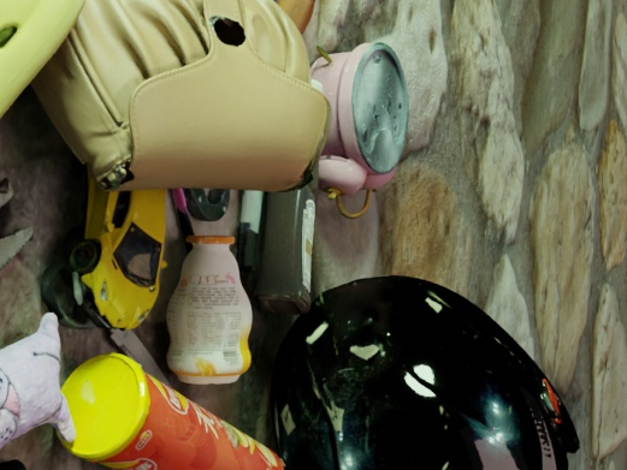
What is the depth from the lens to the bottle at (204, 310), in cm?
81.5
